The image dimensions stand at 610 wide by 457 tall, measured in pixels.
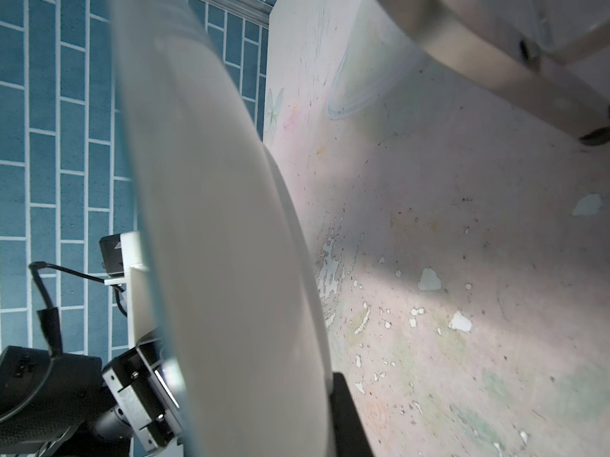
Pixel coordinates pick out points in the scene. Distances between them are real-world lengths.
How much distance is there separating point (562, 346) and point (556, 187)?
0.078 meters

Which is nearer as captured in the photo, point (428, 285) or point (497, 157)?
point (497, 157)

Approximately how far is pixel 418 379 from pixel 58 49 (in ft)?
2.474

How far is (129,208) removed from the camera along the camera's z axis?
1.859 ft

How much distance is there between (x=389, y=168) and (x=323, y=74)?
0.198 metres

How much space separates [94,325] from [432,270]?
2.214 feet

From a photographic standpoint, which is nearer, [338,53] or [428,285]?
[428,285]

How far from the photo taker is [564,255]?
0.129 meters

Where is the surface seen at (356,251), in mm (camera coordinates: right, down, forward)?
(58, 25, 285)

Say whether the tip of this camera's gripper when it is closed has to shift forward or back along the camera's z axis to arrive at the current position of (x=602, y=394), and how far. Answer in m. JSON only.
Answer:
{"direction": "forward", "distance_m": 0.020}

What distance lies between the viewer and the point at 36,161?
0.503 metres

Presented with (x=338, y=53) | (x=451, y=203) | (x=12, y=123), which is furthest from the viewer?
(x=12, y=123)

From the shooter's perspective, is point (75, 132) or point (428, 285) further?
point (75, 132)

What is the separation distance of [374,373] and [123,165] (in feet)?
1.973

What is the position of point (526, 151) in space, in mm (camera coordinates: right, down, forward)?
(130, -42, 146)

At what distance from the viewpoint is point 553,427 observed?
128 millimetres

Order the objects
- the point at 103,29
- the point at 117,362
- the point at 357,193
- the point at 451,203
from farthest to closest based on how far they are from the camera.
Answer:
the point at 103,29 → the point at 357,193 → the point at 117,362 → the point at 451,203

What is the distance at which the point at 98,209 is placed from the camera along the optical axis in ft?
1.789

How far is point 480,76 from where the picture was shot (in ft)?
0.264

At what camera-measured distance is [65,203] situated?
52.3 centimetres

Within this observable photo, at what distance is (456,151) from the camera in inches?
7.28

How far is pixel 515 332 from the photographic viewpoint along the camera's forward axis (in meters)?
0.146

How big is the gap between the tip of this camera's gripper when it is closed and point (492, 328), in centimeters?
13.2

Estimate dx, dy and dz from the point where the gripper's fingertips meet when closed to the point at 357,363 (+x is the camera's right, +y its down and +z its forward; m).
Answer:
(0.053, 0.085, 0.181)

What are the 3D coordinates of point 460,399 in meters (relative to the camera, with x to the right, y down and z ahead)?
(0.110, 0.113, 0.173)

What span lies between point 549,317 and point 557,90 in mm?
110

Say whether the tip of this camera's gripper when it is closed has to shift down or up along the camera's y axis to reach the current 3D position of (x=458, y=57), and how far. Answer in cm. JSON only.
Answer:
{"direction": "up", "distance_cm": 10.0}
